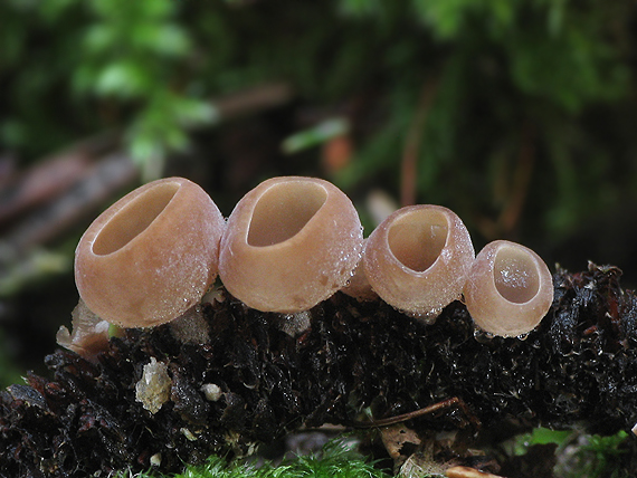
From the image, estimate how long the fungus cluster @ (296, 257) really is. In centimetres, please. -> 2.8
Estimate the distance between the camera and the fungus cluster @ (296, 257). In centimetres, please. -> 5.8
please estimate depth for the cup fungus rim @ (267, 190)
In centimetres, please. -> 6.1
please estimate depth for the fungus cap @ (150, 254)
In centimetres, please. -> 5.8
